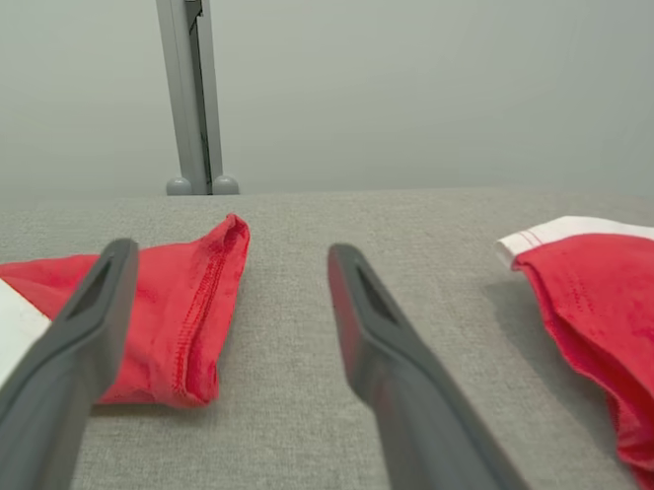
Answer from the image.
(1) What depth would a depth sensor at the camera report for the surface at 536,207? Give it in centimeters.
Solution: Close to 39.6 cm.
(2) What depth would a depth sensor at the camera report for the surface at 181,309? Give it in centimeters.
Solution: Close to 20.8 cm.
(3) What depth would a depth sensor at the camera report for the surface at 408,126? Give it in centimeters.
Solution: Close to 65.7 cm.
